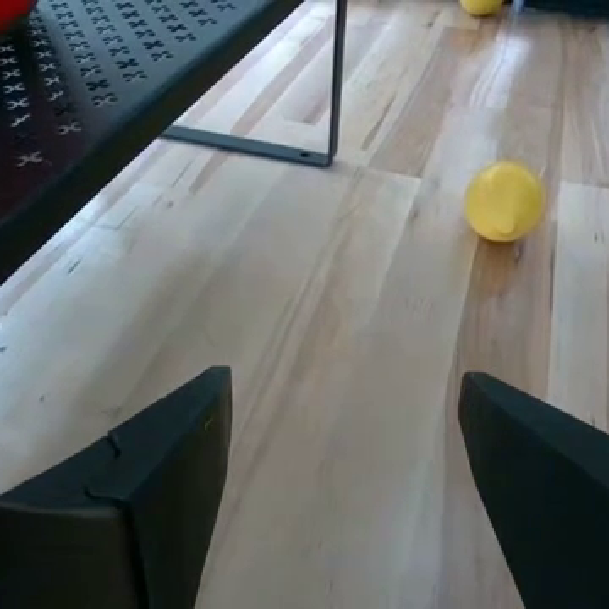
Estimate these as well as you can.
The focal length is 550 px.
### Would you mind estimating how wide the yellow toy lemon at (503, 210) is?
41 mm

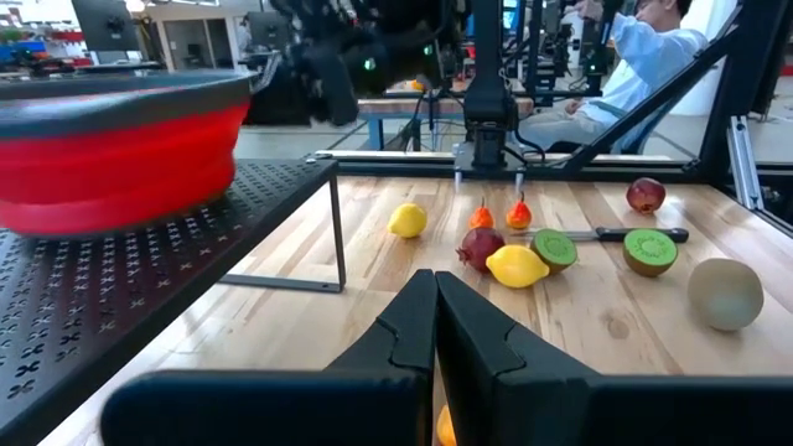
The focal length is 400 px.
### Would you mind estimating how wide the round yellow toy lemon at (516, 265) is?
45 mm

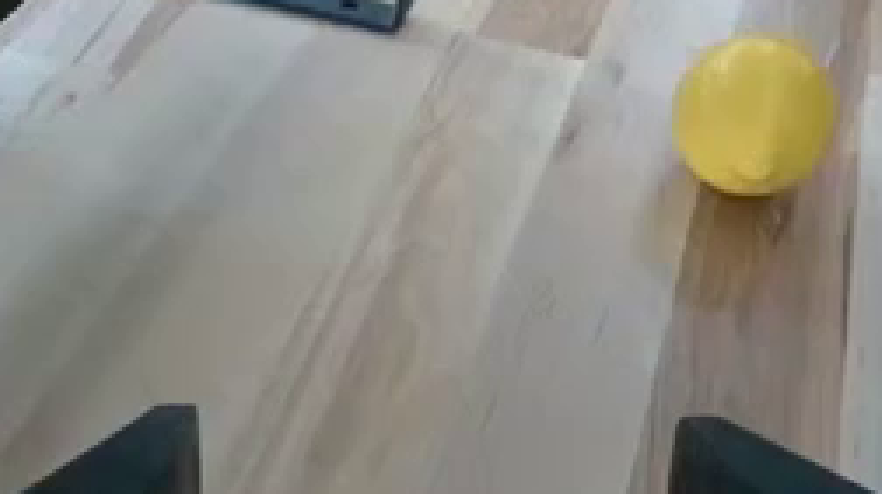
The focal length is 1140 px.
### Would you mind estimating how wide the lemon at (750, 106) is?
43 mm

